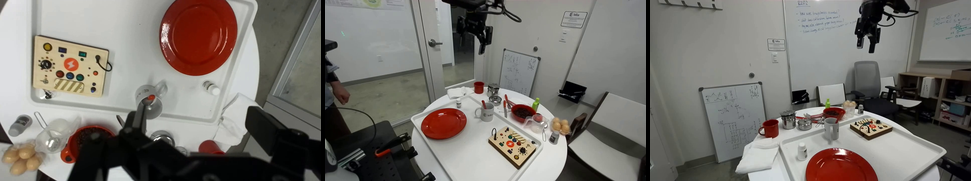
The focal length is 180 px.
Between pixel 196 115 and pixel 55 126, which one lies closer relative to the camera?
pixel 55 126

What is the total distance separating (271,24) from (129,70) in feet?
4.57

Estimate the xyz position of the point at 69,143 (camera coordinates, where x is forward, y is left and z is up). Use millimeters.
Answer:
(613, 304, -176)

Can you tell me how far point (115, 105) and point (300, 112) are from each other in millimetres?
1414

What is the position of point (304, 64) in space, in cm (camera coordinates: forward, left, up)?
(161.9, -126.2, 23.1)

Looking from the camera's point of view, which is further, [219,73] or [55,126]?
[219,73]

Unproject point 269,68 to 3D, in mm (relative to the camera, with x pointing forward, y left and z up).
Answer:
(1609, -955, 195)

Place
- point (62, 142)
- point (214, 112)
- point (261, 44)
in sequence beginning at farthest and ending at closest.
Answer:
point (261, 44), point (214, 112), point (62, 142)

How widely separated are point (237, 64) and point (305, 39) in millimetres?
1332

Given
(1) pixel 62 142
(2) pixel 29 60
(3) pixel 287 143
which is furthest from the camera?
(1) pixel 62 142

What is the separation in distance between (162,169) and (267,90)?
1.88m

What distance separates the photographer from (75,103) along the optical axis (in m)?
0.60

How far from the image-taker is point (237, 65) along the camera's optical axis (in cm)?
64.4

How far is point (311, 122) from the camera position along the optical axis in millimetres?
1273

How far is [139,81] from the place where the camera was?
61.2 centimetres

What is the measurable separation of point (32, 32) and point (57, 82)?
145 mm

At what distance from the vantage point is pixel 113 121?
64.4 cm

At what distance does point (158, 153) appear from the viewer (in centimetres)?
8.8

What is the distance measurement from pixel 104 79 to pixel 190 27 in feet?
1.04

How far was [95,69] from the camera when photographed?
546 millimetres

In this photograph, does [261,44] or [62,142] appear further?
[261,44]

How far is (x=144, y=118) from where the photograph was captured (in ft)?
0.44

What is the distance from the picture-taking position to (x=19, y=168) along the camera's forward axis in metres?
0.59
